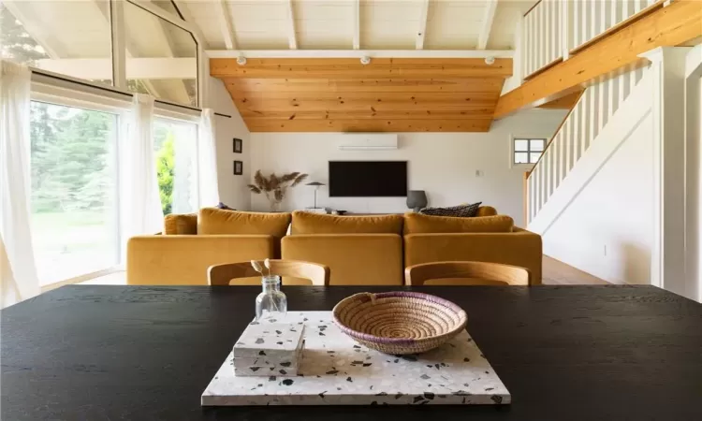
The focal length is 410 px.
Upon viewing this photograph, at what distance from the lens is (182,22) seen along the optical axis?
18.9 ft

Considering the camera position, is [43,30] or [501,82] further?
[501,82]

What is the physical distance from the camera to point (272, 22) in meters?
6.10

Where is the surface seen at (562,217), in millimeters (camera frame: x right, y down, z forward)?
(2625, 87, 5090)

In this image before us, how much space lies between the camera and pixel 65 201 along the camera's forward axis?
13.4 ft

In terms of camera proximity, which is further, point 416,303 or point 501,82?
point 501,82

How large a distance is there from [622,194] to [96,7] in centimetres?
585

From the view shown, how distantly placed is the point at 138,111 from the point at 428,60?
13.7ft

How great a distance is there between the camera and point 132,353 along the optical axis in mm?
929

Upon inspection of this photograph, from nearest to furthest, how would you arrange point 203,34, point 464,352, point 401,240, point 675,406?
point 675,406 < point 464,352 < point 401,240 < point 203,34

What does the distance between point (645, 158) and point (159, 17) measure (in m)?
5.88

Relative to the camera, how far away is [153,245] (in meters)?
2.95

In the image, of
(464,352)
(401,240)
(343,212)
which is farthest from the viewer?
(343,212)

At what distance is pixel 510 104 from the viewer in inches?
251

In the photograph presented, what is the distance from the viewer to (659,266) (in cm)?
331

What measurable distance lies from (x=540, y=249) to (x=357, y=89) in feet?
15.2

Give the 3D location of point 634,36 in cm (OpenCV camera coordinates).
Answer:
(242, -149, 350)

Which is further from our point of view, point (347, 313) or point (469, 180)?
point (469, 180)

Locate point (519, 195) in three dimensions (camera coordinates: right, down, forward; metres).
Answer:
(3.20, -0.28, 7.79)

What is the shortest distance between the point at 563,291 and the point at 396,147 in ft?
20.8

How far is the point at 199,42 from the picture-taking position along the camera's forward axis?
6.13 m

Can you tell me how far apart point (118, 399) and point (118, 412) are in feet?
0.14

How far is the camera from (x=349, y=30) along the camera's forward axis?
6238 mm
